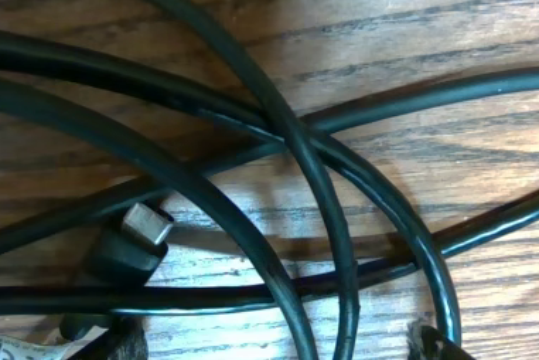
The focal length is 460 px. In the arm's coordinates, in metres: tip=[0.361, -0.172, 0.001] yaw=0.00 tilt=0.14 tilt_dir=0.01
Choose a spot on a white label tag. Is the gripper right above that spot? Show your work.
White label tag: at (0, 354)
Spot straight below the gripper: (273, 315)
Gap right in the picture ≈ -0.051 m
Gap up in the picture ≈ 0.008 m (as if seen from straight overhead; perspective puts the point's pixel below the landing spot)
Picture right, in the arm's axes = (cos(yaw), sin(yaw)) = (cos(0.00), sin(0.00)) = (1.000, 0.000)
Picture up, in the arm's axes = (-sin(yaw), cos(yaw)) = (0.000, 1.000)
Move = gap right × picture right + gap up × picture up = -0.051 × (1.000, 0.000) + 0.008 × (0.000, 1.000) = (-0.051, 0.008) m
Goal = tip + move = (0.361, -0.172) + (-0.051, 0.008) = (0.310, -0.164) m
Length of the move = √((-0.051)² + 0.008²) = 0.052 m
Lined up (within 0.02 m)? 0.052 ≥ 0.02, so no
